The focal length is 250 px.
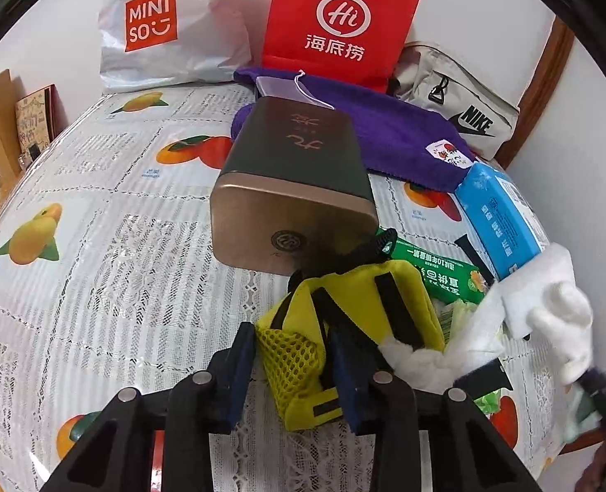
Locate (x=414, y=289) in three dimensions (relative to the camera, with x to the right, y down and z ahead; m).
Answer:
(0.062, 0.023, 0.130)

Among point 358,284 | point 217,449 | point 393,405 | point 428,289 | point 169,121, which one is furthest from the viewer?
point 169,121

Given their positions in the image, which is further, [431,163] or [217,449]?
[431,163]

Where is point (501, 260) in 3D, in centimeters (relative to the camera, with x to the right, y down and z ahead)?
(21.2, 1.0, 21.0)

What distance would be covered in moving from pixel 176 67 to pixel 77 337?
0.360 metres

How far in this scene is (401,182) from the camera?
0.252 metres

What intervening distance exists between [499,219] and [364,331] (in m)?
0.214

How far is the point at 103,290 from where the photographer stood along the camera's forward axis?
4.50 inches

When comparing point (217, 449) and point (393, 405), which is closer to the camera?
point (393, 405)

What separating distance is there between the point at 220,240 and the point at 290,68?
14.79 inches

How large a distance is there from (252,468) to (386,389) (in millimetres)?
79

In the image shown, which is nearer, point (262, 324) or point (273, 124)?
point (262, 324)

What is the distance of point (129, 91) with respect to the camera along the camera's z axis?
0.279 metres

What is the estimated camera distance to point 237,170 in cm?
10.8

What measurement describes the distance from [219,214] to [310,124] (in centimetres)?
8.7

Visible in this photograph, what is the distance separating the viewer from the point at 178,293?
12.8cm

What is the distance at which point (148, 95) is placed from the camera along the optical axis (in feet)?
0.890

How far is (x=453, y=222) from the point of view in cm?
24.2

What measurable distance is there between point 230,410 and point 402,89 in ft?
1.760

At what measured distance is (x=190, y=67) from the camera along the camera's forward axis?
0.275 meters

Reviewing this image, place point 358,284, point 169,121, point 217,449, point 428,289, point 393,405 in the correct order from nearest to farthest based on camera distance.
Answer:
1. point 393,405
2. point 217,449
3. point 358,284
4. point 428,289
5. point 169,121

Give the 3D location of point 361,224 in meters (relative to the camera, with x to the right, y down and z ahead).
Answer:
(0.028, -0.010, 0.118)

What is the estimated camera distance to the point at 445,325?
140 mm
